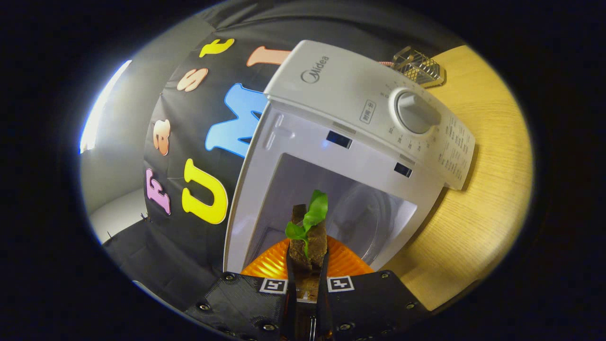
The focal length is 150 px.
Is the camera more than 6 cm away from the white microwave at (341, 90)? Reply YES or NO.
YES.

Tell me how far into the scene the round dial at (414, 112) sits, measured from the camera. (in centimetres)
~9.3 cm.

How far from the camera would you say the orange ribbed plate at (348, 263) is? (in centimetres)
~8.7 cm.

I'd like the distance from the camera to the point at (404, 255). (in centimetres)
~17.3 cm.

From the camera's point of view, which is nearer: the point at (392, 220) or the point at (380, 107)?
The point at (380, 107).

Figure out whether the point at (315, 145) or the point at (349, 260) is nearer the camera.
The point at (349, 260).

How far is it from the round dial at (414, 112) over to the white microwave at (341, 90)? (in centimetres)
~6.3 cm.

